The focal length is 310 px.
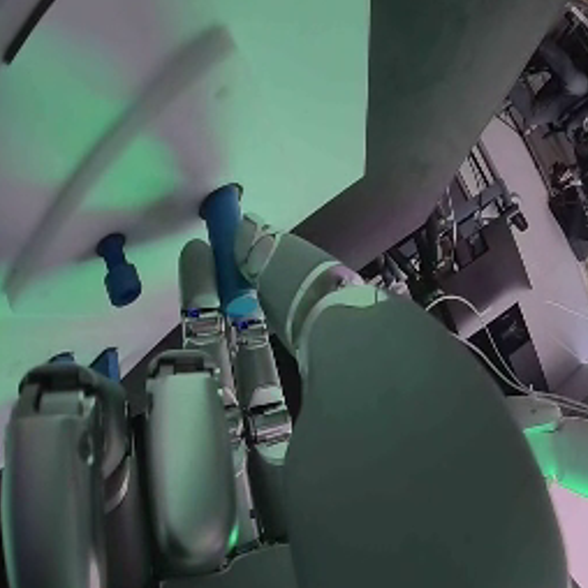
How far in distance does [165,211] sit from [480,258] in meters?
1.563

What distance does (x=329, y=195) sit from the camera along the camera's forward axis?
0.749ft

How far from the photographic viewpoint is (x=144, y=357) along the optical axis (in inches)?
10.29

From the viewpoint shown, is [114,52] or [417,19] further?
[417,19]

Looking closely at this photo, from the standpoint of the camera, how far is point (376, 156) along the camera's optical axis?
0.222m

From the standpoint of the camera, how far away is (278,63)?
0.099 meters

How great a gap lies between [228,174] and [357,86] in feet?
0.223

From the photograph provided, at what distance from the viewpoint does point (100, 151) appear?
8.0cm

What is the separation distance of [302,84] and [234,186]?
0.146 feet

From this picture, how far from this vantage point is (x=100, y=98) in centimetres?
7.0

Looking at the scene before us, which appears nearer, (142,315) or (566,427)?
(142,315)

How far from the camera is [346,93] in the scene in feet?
0.442

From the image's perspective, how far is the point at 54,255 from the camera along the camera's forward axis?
0.095 meters

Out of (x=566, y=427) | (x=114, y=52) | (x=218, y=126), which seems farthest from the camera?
(x=566, y=427)

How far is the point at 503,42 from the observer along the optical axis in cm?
15.6

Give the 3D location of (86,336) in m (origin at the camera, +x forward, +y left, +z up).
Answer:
(0.152, 0.115, -0.015)

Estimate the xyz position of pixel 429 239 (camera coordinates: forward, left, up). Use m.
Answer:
(0.723, -0.329, 0.115)

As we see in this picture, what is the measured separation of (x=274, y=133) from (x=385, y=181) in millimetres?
180

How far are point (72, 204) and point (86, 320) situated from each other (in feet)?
0.239

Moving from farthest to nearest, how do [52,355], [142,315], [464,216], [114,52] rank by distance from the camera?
[464,216], [142,315], [52,355], [114,52]

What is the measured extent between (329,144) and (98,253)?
12.2 cm

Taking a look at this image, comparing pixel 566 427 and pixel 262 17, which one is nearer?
pixel 262 17

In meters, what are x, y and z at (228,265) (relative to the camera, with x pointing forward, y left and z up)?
(0.128, 0.027, 0.010)
